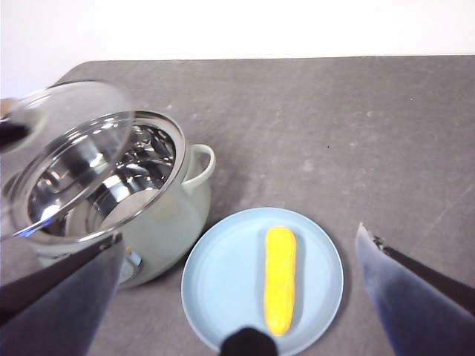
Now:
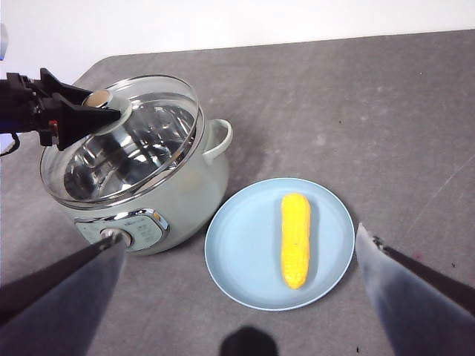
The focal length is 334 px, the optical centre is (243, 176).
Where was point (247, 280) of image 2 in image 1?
[226, 324]
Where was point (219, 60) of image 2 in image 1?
[204, 72]
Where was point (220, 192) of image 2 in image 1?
[200, 222]
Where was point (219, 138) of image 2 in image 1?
[201, 164]
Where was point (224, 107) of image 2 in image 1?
[208, 123]
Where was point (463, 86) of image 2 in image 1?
[454, 115]
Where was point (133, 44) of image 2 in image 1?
[114, 50]
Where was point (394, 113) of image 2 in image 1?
[384, 141]
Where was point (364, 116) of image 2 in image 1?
[353, 142]
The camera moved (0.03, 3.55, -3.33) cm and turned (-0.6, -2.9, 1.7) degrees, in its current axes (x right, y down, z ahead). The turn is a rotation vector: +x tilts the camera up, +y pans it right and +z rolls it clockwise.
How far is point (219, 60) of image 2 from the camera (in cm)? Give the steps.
In image 1: (204, 72)
Lens distortion: small
Corrected for the turn = (204, 72) rotated by (0.6, 2.9, -1.7) degrees = (218, 70)
Shift in y = 70 - 60 = 10 px
Pixels from centre = 70 - 176 = -106 px
Depth = (focal length · move down - pixels from centre · move ahead) / shift = (334 · 3.55 - (-106) · (-3.33)) / 10 = (1185.7 - 352.98) / 10 = 832.72 / 10 = 83.3 cm
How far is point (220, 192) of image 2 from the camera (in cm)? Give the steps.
In image 1: (200, 222)
Lens distortion: small
Corrected for the turn = (200, 222) rotated by (0.6, 2.9, -1.7) degrees = (218, 219)
Shift in y = 219 - 192 = 27 px
Pixels from centre = 219 - 176 = 43 px
Depth = (focal length · move down - pixels from centre · move ahead) / shift = (334 · 3.55 - 43 · (-3.33)) / 27 = (1185.7 - (-143.19)) / 27 = 1328.89 / 27 = 49.2 cm
